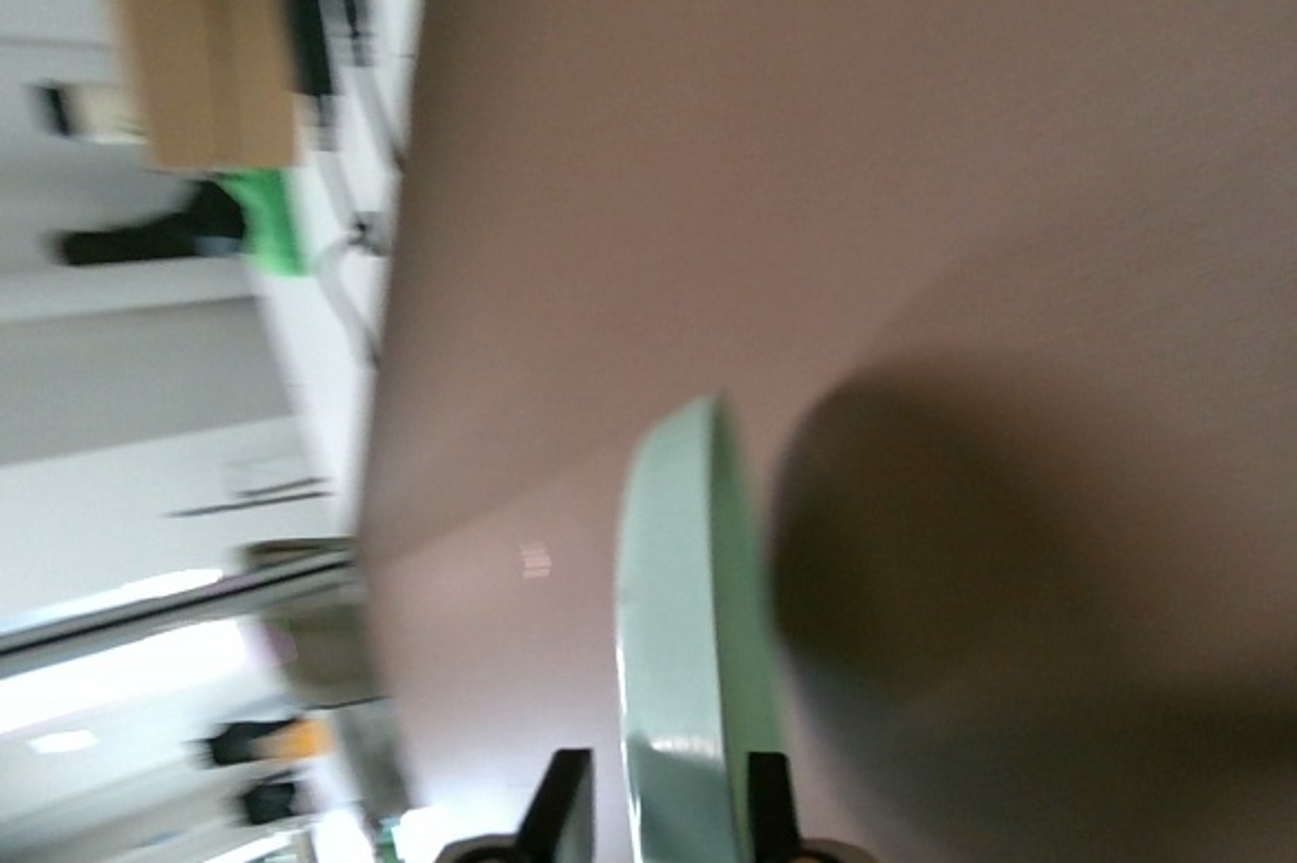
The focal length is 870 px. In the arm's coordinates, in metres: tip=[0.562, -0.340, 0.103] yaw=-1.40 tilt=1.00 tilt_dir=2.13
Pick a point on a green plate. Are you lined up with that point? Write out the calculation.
Green plate: at (690, 688)
Where the gripper would land if it went straight down: (678, 795)
Error right in the image ~ -0.010 m
Error up in the image ~ 0.014 m
Image right, in the arm's axes = (cos(yaw), sin(yaw)) = (cos(-1.40), sin(-1.40)) = (0.170, -0.985)
Image up, in the arm's axes = (-sin(yaw), cos(yaw)) = (0.985, 0.170)
Move = error right * image right + error up * image up = -0.010 * (0.170, -0.985) + 0.014 * (0.985, 0.170) = (0.012, 0.012) m
Target = tip + move = (0.562, -0.340) + (0.012, 0.012) = (0.574, -0.328) m
Length of the move = sqrt(0.012**2 + 0.012**2) = 0.017 m
Lined up (within 0.02 m)? 0.017 < 0.02, so yes
